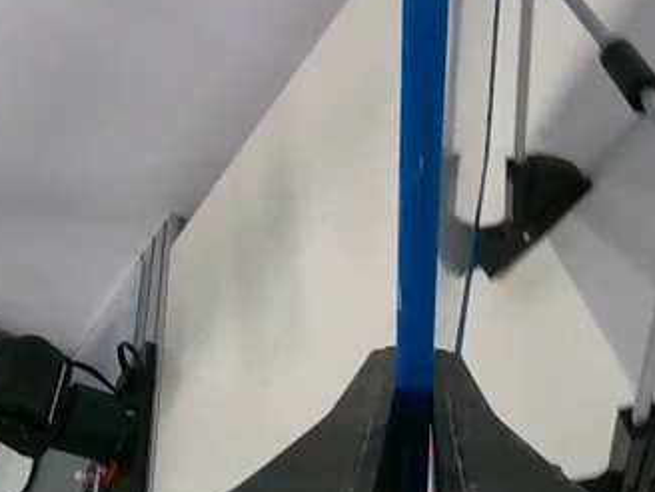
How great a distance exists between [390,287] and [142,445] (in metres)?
0.34

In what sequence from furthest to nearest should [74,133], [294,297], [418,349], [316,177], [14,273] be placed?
[14,273] > [74,133] > [316,177] > [294,297] > [418,349]

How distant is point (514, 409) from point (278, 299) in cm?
29.7

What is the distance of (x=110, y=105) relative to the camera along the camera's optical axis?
0.89 meters

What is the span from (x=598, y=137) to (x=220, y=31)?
56.0cm

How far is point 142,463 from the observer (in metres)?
0.69

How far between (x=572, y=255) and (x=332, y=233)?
0.25 metres

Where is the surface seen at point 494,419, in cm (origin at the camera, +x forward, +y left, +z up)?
(10.1, -2.2, -2.3)

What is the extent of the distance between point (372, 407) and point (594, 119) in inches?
12.35

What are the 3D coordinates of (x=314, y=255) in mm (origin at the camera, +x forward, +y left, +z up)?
(592, 9, -7)

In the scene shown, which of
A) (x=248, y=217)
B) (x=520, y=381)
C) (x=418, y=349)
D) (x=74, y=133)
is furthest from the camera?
(x=74, y=133)

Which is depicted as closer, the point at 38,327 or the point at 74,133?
the point at 74,133

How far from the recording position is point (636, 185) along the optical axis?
337 mm

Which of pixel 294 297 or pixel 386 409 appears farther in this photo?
pixel 294 297

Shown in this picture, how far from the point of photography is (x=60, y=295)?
3.410ft

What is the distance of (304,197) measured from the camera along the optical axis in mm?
656

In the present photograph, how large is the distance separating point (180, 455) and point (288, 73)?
438 millimetres

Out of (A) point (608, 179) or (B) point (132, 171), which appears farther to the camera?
(B) point (132, 171)

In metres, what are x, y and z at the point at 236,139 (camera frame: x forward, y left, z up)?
(0.926, 0.103, 0.123)

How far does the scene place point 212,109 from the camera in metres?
0.90

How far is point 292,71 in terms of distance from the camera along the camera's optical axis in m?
0.88

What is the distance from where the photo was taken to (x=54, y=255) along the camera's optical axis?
1001 millimetres

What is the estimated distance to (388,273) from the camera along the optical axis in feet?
1.60
